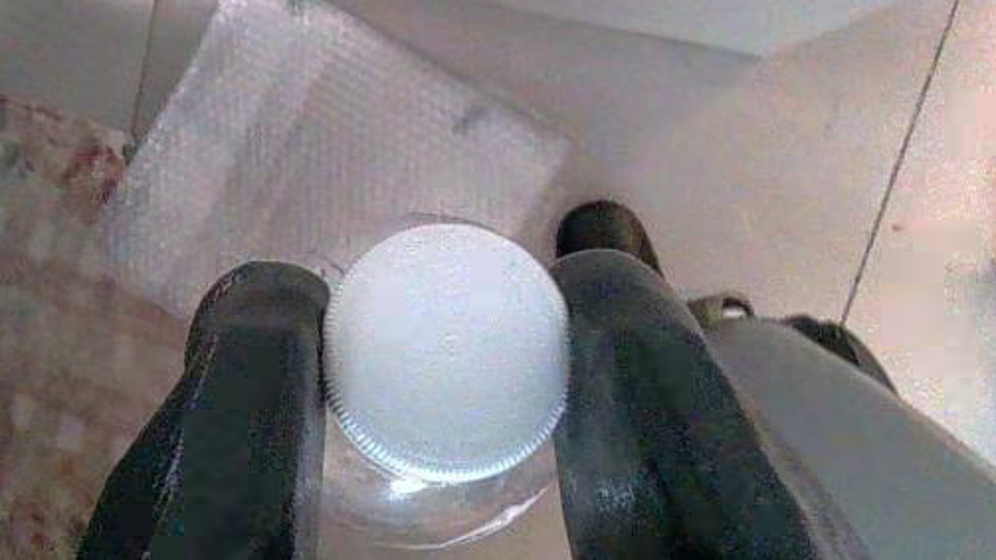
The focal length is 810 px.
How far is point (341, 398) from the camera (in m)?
0.088
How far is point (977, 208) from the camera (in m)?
0.578
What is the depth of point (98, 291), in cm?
73.2
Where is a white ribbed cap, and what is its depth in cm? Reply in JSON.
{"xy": [446, 321], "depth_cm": 8.6}
